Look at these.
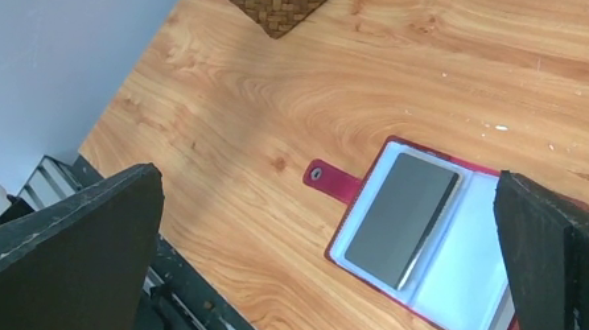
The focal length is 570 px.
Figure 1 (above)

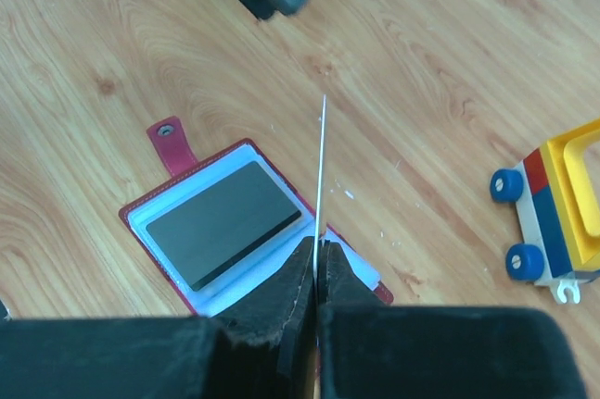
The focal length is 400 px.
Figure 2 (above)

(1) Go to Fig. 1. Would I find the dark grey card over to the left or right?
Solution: right
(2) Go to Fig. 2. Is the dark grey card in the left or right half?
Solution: left
